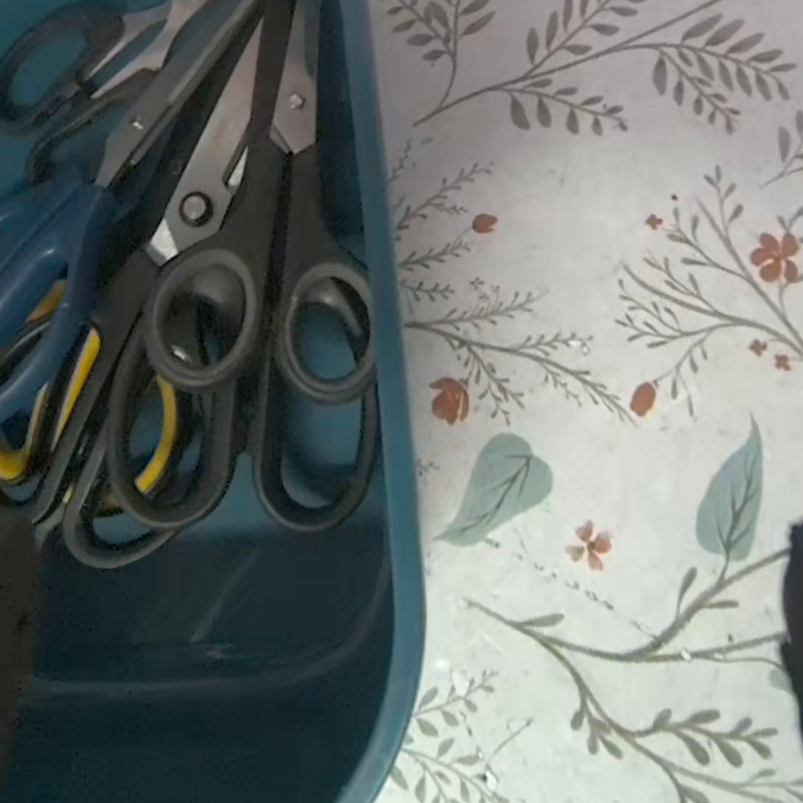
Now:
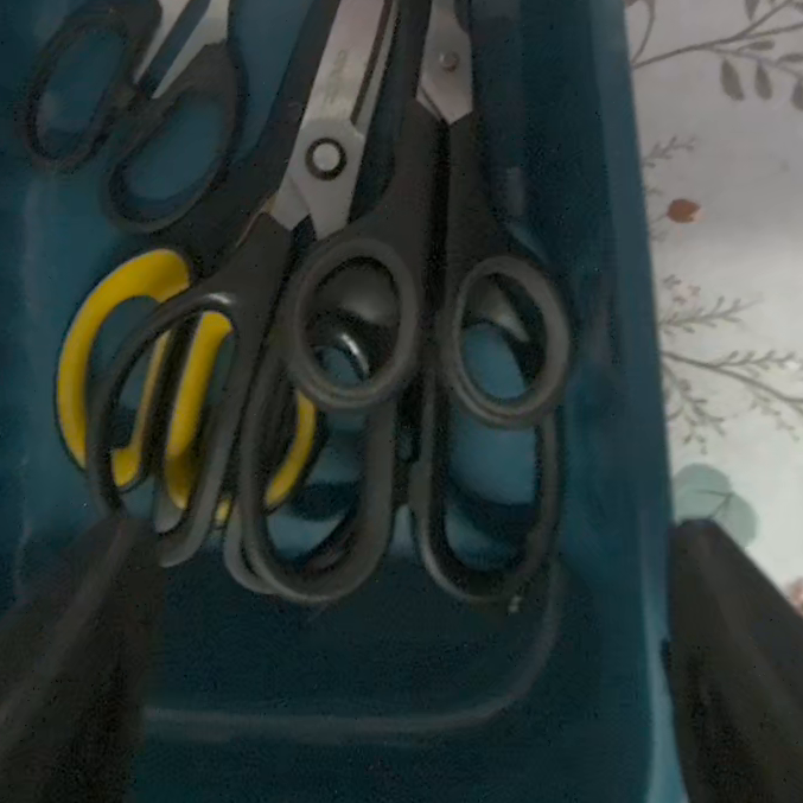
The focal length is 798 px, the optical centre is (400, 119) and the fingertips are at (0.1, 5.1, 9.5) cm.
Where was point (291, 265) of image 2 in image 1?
[155, 279]
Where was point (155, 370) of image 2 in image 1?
[45, 386]
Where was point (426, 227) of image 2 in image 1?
[268, 241]
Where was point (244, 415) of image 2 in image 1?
[108, 402]
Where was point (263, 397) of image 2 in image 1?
[123, 384]
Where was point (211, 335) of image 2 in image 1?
[91, 352]
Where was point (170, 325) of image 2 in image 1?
[59, 348]
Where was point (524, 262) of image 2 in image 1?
[350, 268]
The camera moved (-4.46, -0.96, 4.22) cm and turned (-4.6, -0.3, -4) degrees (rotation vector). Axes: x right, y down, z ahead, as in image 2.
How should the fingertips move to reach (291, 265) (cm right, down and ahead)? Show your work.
In image 1: (155, 279)
Lens distortion: small
With the camera's turn undone = (155, 279) rotated by (4.6, 0.3, 4) degrees = (154, 196)
Disparity in x = 154 - 291 = -137 px
Pixels from centre = 154 - 400 = -246 px
Depth = (focal length · move right - pixels from centre · move ahead) / disparity = (798 · (-4.46) - (-246) · 4.22) / (-137) = (-3559.08 - (-1038.12)) / (-137) = -2520.96 / (-137) = 18.4 cm
Right of the camera ≈ -2.5 cm
Down from the camera ≈ 3.2 cm
From the fingertips = (right, down, depth) - fingertips = (-2.5, 3.2, 18.4) - (0.1, 5.1, 9.5) = (-2.6, -1.9, 8.9) cm
Between the fingers? no
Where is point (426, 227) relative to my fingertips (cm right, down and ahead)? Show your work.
In image 1: (268, 241)
Lens distortion: small
With the camera's turn undone = (268, 241) rotated by (4.6, 0.3, 4) degrees = (268, 167)
Disparity in x = 268 - 426 = -158 px
Pixels from centre = 268 - 400 = -132 px
Depth = (focal length · move right - pixels from centre · move ahead) / disparity = (798 · (-4.46) - (-132) · 4.22) / (-158) = (-3559.08 - (-557.04)) / (-158) = -3002.04 / (-158) = 19.0 cm
Right of the camera ≈ 0.6 cm
Down from the camera ≈ 2.4 cm
From the fingertips = (right, down, depth) - fingertips = (0.6, 2.4, 19.0) - (0.1, 5.1, 9.5) = (0.5, -2.7, 9.5) cm
Between the fingers? no
